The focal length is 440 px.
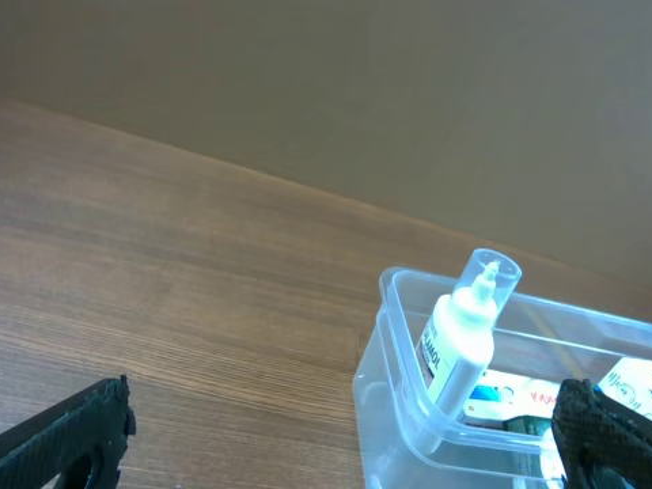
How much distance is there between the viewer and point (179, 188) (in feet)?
1.681

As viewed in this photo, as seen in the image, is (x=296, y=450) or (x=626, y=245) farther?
(x=626, y=245)

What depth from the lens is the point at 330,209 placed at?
0.583 m

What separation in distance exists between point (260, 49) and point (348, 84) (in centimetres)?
11.5

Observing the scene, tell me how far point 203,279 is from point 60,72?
0.373 meters

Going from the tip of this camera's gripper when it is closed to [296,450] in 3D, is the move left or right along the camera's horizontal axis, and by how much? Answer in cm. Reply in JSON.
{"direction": "left", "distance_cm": 2.1}

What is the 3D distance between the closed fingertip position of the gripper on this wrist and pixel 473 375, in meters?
0.172

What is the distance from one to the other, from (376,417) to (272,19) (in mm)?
457

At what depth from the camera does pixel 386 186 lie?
62.2 centimetres

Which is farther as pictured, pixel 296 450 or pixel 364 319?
pixel 364 319

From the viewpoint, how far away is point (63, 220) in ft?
1.313

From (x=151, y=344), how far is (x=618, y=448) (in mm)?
297

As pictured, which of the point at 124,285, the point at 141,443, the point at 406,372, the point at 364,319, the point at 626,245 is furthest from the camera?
the point at 626,245

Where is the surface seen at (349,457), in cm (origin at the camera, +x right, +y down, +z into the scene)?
(1.5, 13.6, 28.1)

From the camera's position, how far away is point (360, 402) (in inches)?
12.27

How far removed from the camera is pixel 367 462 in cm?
27.6

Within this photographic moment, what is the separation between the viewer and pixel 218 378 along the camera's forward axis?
30.3 cm

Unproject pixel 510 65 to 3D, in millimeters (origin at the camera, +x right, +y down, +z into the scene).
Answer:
(228, -221, 534)

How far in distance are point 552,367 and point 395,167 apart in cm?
33.6

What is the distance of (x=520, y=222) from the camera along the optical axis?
0.643 meters

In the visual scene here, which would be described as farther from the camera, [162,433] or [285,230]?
[285,230]

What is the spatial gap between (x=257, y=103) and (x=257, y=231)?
7.45 inches

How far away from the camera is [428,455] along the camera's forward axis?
0.697 ft

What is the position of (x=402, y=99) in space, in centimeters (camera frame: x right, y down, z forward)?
(9.8, -18.5, 56.1)

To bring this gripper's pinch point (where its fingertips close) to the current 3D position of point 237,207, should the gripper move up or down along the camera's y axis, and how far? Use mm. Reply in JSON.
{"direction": "up", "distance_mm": 77}

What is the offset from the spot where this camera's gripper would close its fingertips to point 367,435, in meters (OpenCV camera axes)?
(0.024, 0.091, 0.193)

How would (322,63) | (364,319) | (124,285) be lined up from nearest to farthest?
(124,285) → (364,319) → (322,63)
